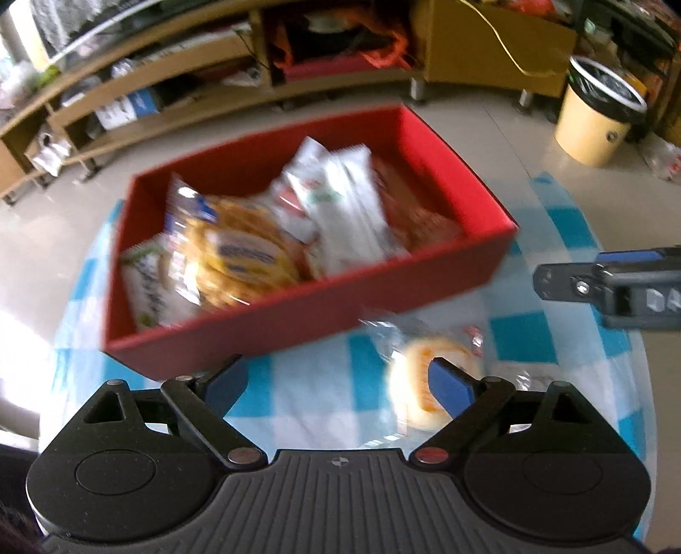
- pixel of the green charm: green charm not visible
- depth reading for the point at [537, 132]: 74cm
